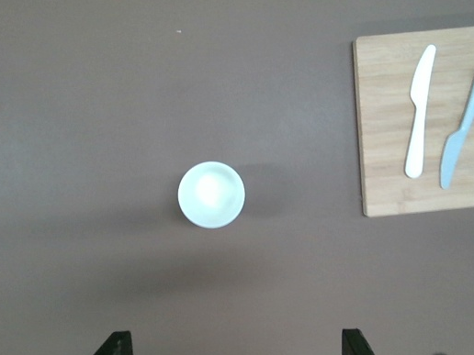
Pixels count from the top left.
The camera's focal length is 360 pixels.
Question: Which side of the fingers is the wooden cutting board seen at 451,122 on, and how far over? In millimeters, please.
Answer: 272 millimeters to the right

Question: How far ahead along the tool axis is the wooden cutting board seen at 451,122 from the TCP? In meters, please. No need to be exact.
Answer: roughly 0.33 meters

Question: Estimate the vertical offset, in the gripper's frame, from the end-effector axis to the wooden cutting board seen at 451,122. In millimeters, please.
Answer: 135 millimeters up

